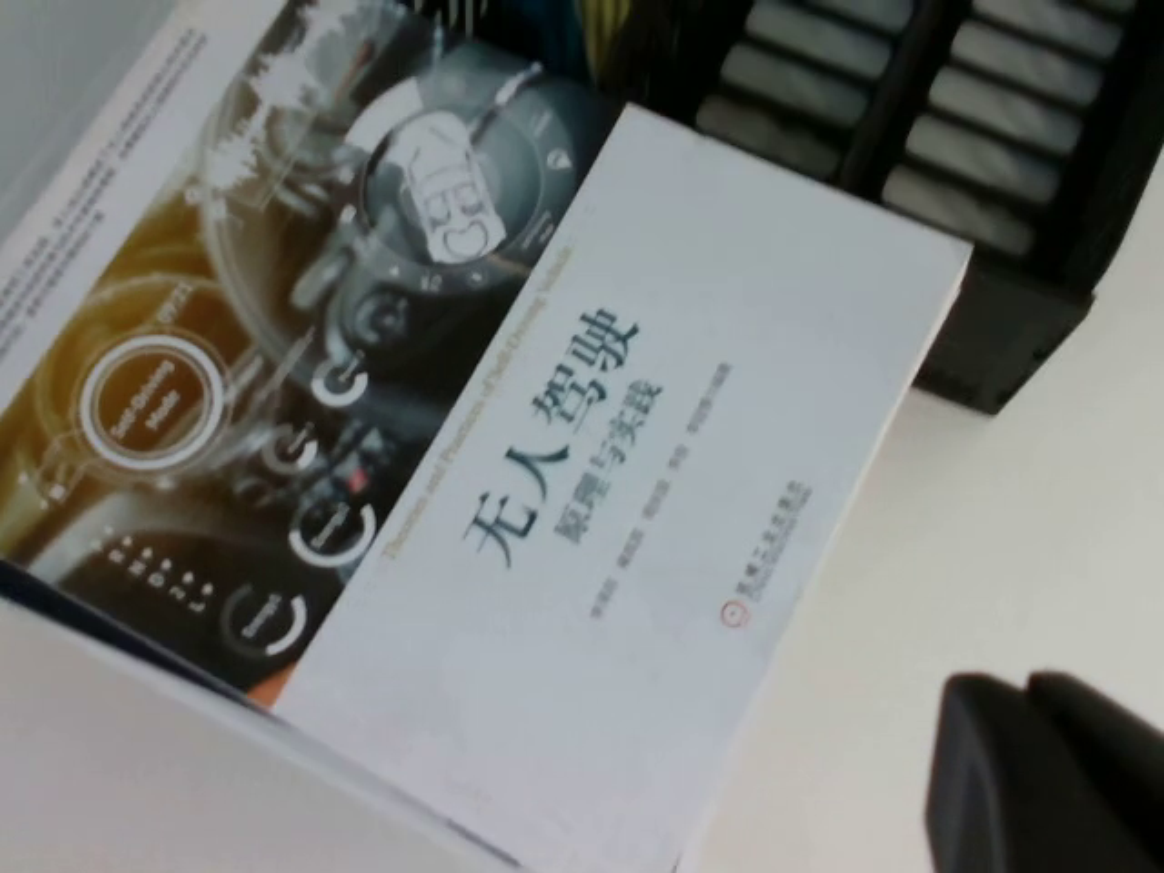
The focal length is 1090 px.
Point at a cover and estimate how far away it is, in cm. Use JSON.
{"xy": [450, 399], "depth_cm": 29.1}
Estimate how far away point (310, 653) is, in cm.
27.1
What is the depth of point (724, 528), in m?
0.275
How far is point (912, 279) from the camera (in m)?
0.290
